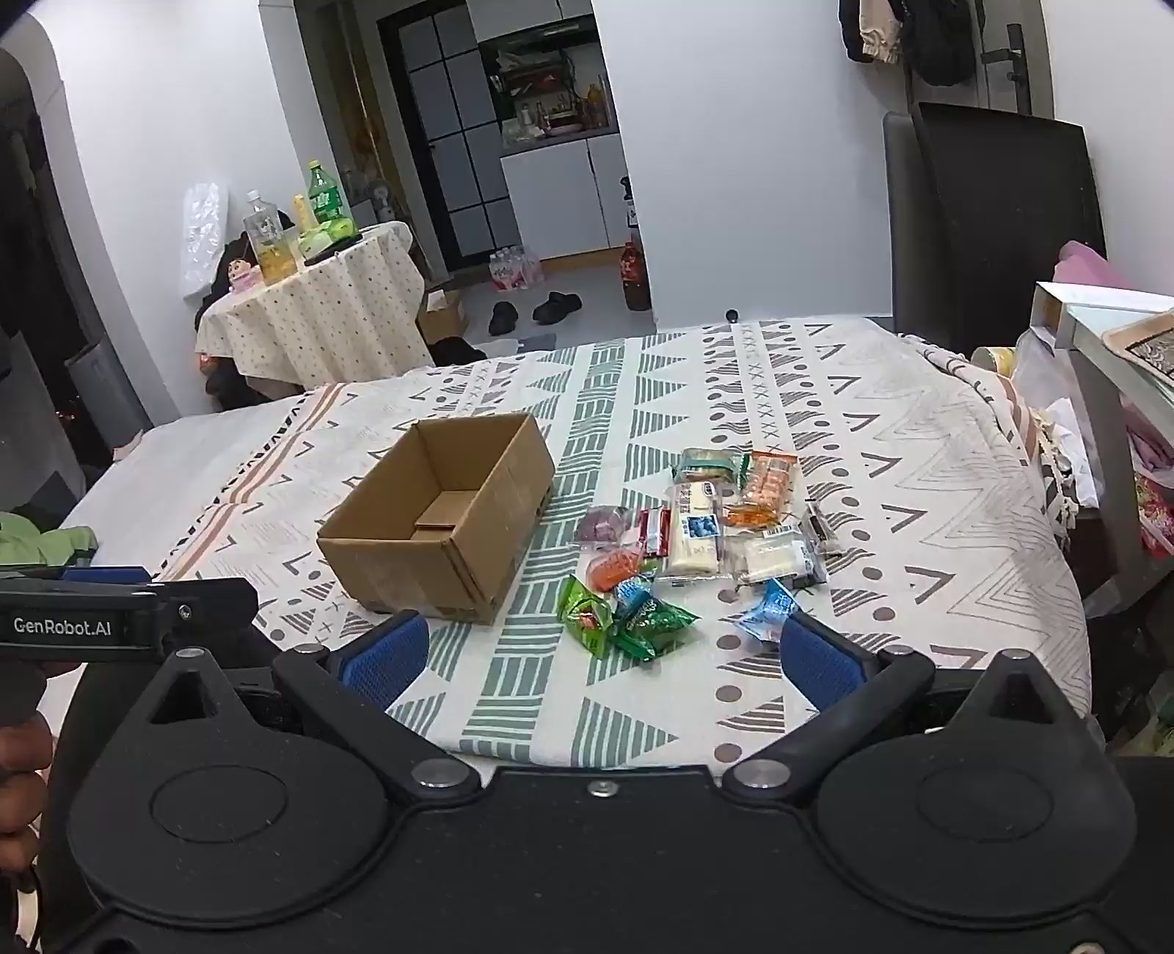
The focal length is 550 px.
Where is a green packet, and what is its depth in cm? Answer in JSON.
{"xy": [585, 614], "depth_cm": 41.9}
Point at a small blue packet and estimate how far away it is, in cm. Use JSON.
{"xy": [764, 621], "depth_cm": 37.8}
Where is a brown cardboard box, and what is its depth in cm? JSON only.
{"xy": [413, 544], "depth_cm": 40.2}
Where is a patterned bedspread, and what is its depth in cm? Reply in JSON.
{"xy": [955, 568], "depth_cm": 38.0}
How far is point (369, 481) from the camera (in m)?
0.520
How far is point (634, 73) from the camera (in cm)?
129.1
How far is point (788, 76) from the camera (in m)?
1.222
